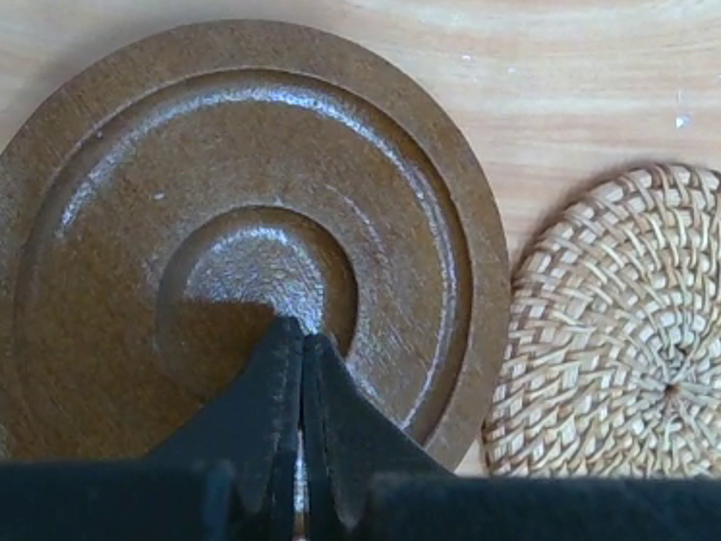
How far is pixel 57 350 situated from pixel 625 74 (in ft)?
0.475

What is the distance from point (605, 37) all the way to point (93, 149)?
12.4 cm

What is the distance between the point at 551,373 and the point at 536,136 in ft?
0.181

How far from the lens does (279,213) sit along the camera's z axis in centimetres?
14.1

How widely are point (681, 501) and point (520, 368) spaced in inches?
5.66

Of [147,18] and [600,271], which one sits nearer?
[147,18]

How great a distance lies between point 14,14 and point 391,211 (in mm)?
78

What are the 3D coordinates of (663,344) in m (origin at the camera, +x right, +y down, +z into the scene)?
(0.075, 0.018, 0.192)

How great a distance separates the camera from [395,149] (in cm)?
14.7

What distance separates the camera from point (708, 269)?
19.8 centimetres

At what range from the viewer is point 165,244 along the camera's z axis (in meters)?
0.135

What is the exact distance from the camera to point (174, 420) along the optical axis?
0.142m

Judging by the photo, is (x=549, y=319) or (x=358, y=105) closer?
(x=358, y=105)

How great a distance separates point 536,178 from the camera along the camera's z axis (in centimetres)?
17.9

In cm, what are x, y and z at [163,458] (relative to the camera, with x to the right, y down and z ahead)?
(-2.2, 2.1, 8.2)

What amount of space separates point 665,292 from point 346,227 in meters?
0.091

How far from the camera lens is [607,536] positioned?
0.033 meters

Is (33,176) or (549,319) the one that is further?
(549,319)

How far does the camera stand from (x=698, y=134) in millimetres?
199

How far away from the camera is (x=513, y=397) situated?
6.90 inches

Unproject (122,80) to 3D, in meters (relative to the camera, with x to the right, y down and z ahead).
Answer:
(-0.041, -0.033, 0.127)

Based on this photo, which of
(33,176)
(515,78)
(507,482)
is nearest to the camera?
(507,482)

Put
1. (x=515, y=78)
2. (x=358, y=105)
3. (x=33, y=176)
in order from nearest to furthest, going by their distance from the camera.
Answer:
(x=33, y=176)
(x=358, y=105)
(x=515, y=78)
